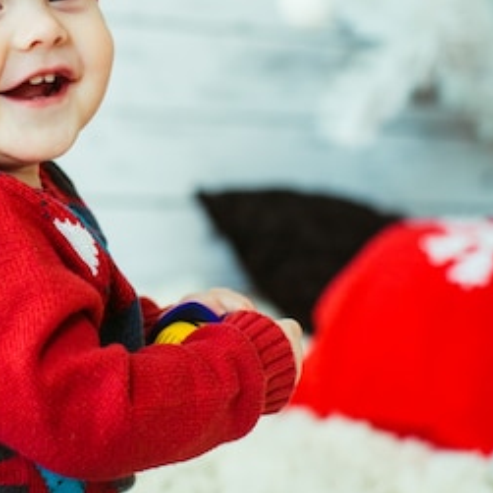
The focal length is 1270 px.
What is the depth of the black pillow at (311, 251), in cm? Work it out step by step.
Edges: (198, 191), (324, 292)
Real span ≈ 24.2 cm
Span in the image = √((324 - 198)² + (292 - 191)²) = 161 px
Distance from the camera = focal length · real span / span in the image = 1270 · 24.2 / 161 = 190.9 cm
